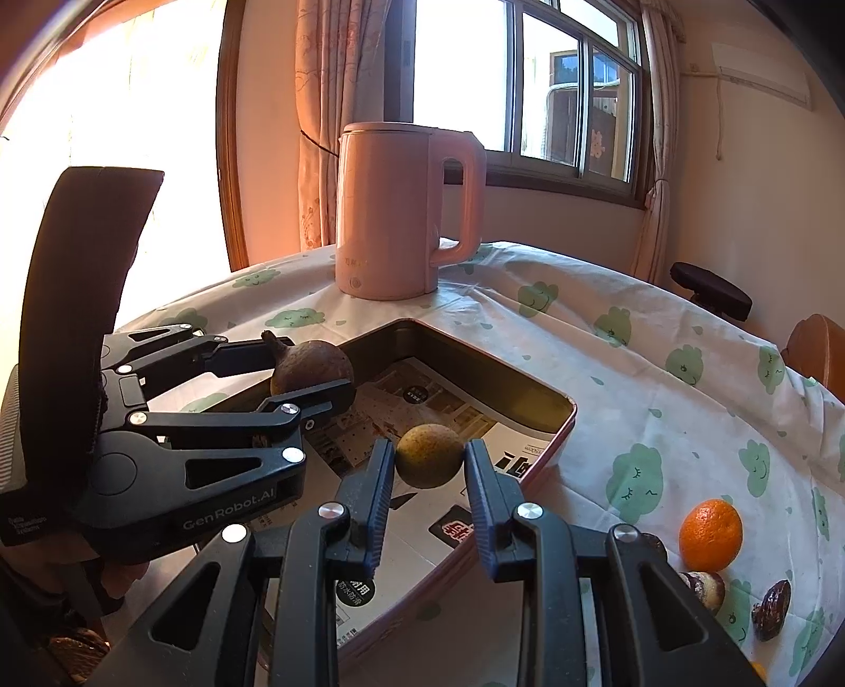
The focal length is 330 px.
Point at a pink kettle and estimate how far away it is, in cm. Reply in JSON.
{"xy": [391, 253], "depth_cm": 35.9}
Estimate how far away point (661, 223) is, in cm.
157.6
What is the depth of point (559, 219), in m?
1.394
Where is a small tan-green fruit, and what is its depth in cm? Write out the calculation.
Pixel: (429, 452)
Opposite edges: (429, 424), (429, 488)
Size in pixels = 488 - 424 = 64 px
Actual size: about 2.4 cm
Distance = focal length * actual size / size in pixels = 330 * 2.4 / 64 = 12.4 cm
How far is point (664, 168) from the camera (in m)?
1.377
